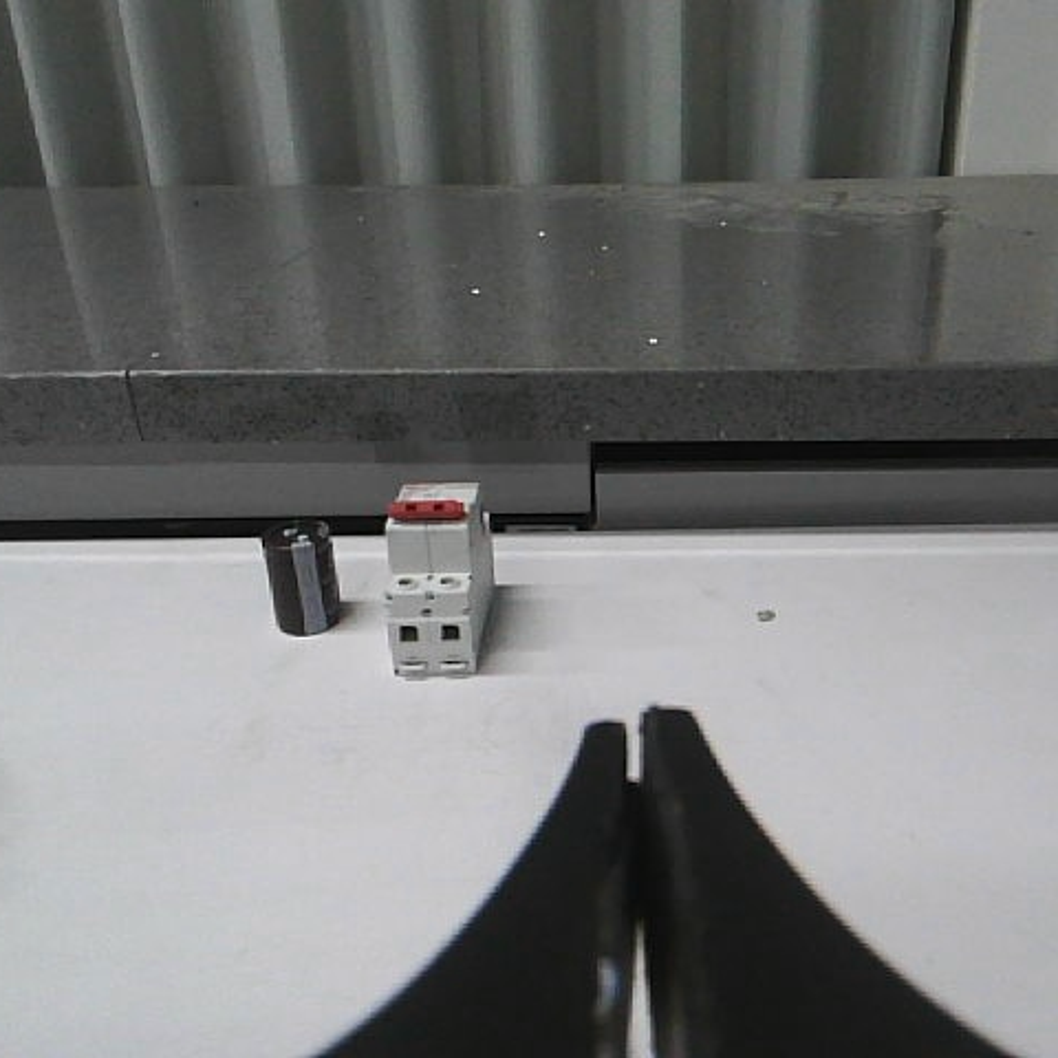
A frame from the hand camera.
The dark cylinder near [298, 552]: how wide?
2.8 cm.

